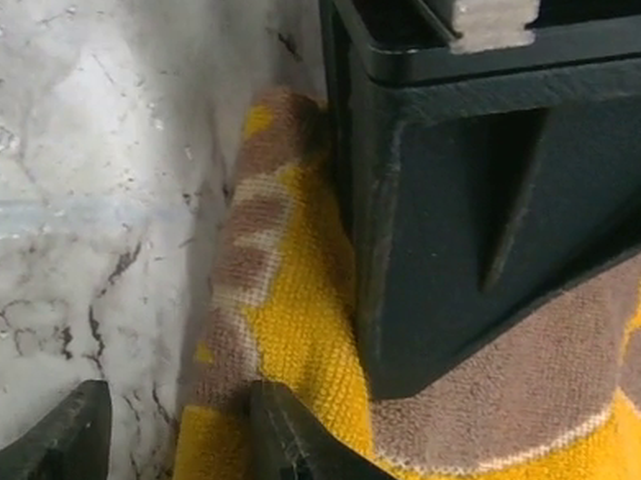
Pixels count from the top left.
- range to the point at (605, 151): 4.7 inches
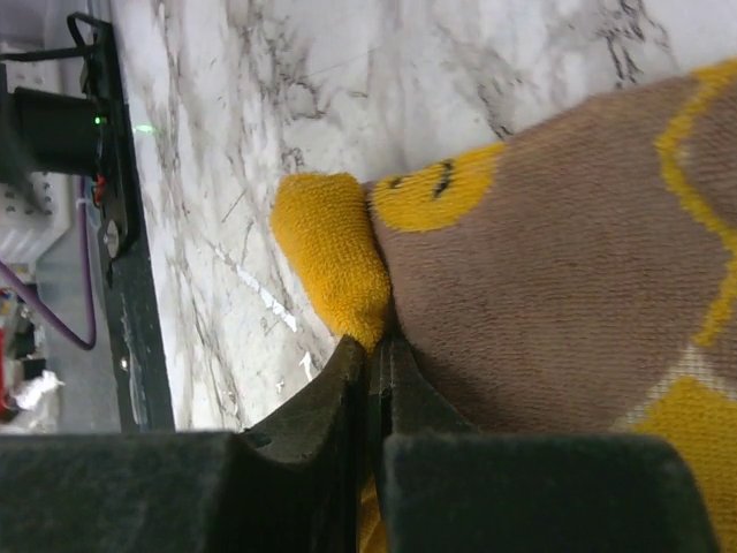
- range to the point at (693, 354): 3.3 inches
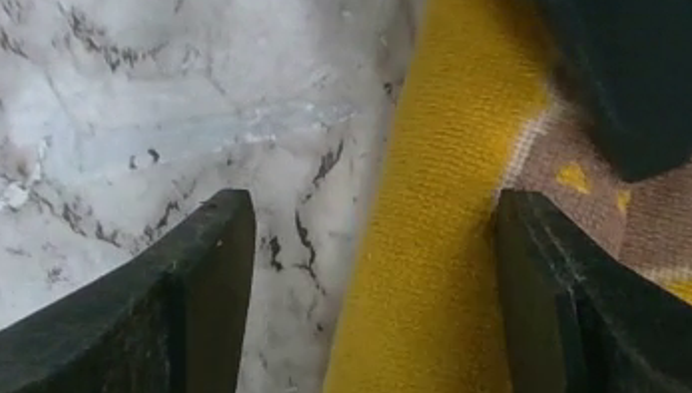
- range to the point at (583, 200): 6.1 inches
